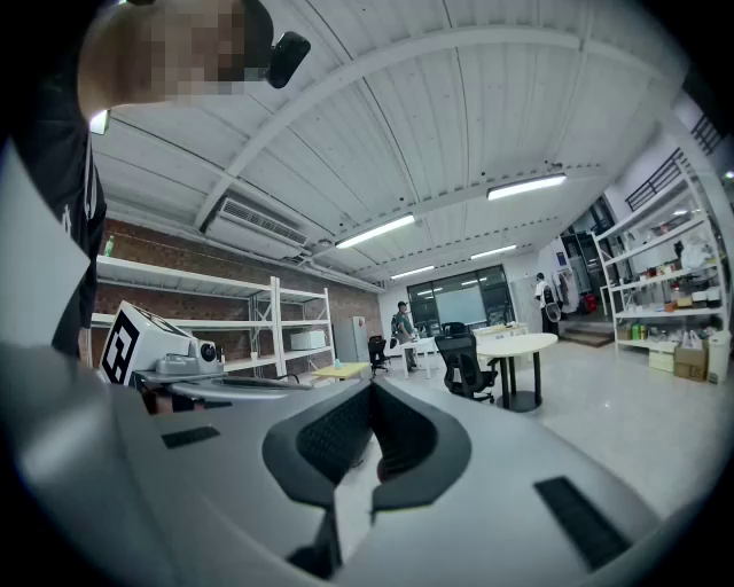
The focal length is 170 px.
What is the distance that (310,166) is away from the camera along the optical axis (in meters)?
1.523

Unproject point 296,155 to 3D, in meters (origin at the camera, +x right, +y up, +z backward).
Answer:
(-0.748, 1.362, -1.346)

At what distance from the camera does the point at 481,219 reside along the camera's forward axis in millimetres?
2968

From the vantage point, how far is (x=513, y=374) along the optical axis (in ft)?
5.719

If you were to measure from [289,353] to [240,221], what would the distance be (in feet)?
5.898

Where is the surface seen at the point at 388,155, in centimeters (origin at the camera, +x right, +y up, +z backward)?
(16.9, 146.4, -153.3)

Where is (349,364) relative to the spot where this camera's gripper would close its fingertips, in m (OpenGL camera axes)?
(-0.352, -1.057, -2.444)

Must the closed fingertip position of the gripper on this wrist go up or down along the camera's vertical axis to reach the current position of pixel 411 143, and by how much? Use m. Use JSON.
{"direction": "up", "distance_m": 1.580}

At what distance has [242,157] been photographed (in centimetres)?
98.2

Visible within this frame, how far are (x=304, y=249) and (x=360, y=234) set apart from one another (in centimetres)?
117.4

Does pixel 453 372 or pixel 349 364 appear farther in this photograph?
pixel 349 364

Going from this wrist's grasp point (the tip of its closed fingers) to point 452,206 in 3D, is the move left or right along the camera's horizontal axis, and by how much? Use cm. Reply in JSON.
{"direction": "right", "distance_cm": 119.6}

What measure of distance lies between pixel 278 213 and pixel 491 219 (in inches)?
153.65

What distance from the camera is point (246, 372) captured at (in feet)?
6.271

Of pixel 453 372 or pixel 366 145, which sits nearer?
pixel 366 145

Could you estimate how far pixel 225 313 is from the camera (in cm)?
185.5

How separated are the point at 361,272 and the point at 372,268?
339 mm

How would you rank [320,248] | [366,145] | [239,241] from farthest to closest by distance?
[320,248] → [239,241] → [366,145]

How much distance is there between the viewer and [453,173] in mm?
1825

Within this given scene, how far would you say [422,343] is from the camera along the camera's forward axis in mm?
3592

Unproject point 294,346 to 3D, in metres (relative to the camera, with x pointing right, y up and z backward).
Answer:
(-1.218, -0.842, -2.480)

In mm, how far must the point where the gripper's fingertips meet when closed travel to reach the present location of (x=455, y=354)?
1939

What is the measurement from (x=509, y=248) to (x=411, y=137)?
382.0cm

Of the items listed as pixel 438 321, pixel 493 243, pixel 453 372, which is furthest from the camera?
pixel 438 321

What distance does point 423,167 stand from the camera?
5.698 feet

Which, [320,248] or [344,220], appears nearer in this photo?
[344,220]

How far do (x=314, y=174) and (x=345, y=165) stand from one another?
1.184ft
